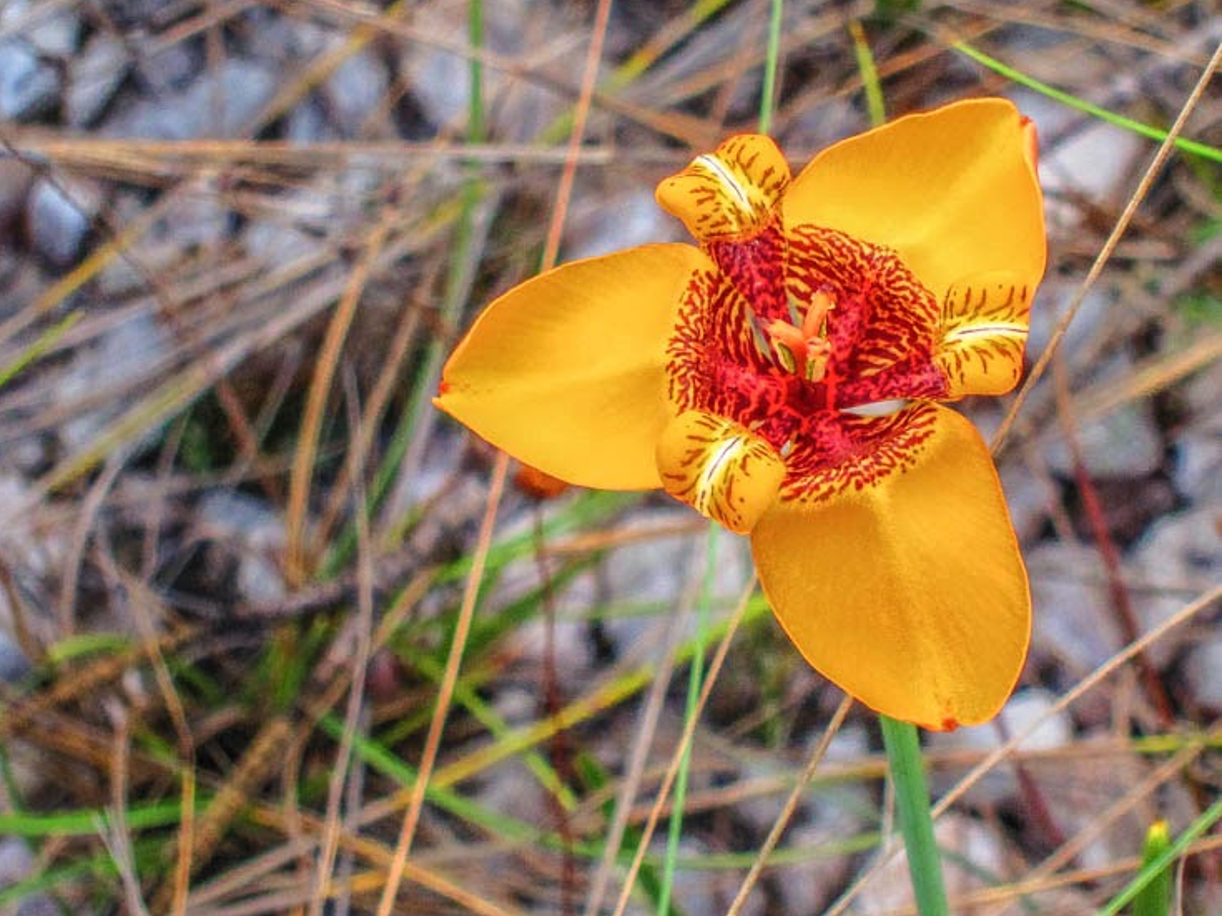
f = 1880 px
For a two-finger grasp, how wide is the yellow petal at (x=906, y=584) in centimeters? Round it. Tell me briefly.
Around 2 cm, I'd say.
Could you tell me whether the orange flower at (x=810, y=389) would fit into a gap 3 cm wide? (yes/no)
No.
How far should the jaws open to grab the small inner petal at (x=729, y=190) in centimeters? Round it. Tell me briefly.
Best guess: 1 cm.
How far does the camera sit from the yellow petal at (x=906, y=584) in centimeters? Round it. Tell me briefly.
The depth is 18 cm.
